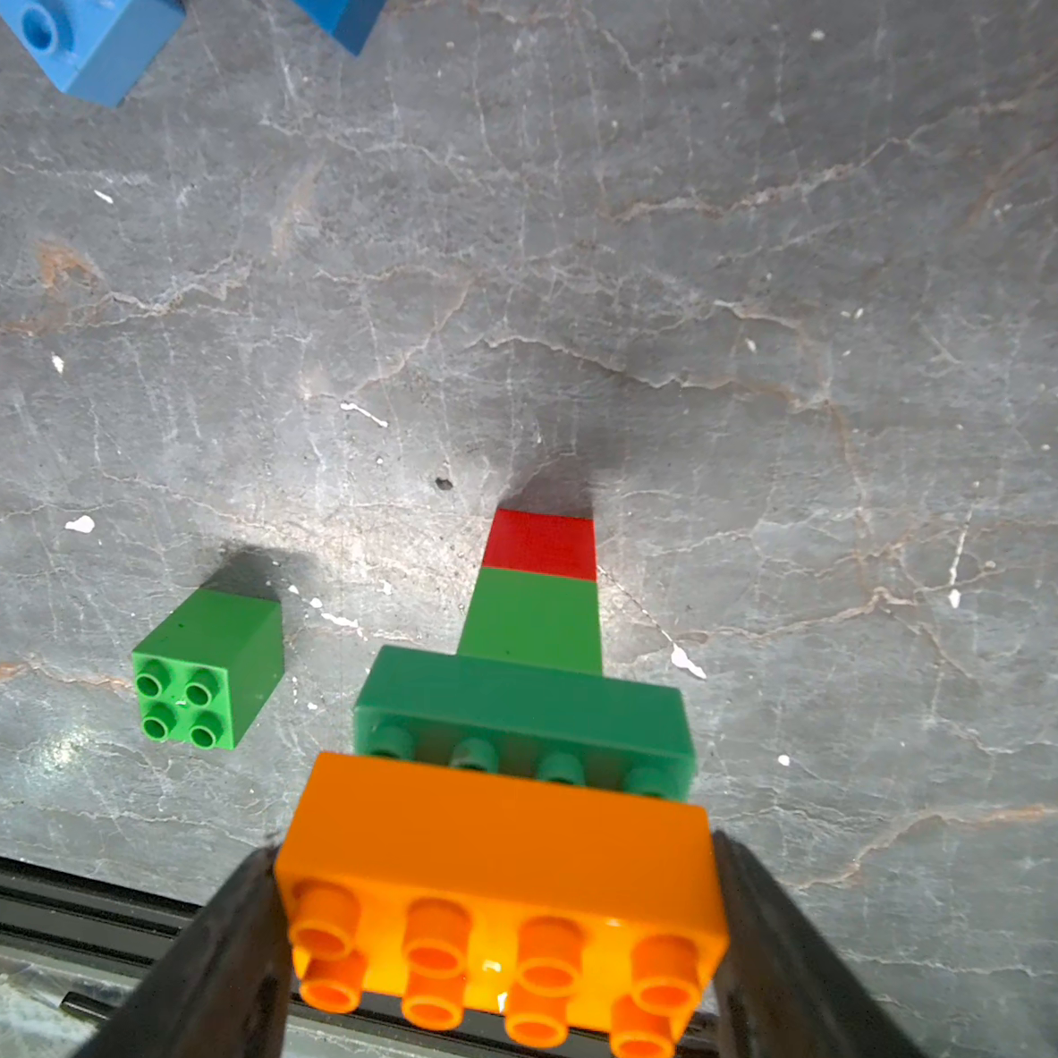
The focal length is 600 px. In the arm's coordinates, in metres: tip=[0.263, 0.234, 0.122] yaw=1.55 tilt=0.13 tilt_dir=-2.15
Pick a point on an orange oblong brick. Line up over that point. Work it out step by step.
Orange oblong brick: at (498, 863)
Spot straight below the gripper: (502, 878)
Gap right in the image ≈ 0.000 m
Gap up in the image ≈ 0.011 m
Image right, in the arm's axes = (cos(yaw), sin(yaw)) = (cos(1.55), sin(1.55)) = (0.021, 1.000)
Image up, in the arm's axes = (-sin(yaw), cos(yaw)) = (-1.000, 0.021)
Move = gap right * image right + gap up * image up = 0.000 * (0.021, 1.000) + 0.011 * (-1.000, 0.021) = (-0.011, 0.000) m
Goal = tip + move = (0.263, 0.234) + (-0.011, 0.000) = (0.252, 0.234) m
Distance to move = sqrt((-0.011)^2 + 0.000^2) = 0.011 m
Lined up before the move (within 0.02 m)? 0.011 < 0.02, so yes
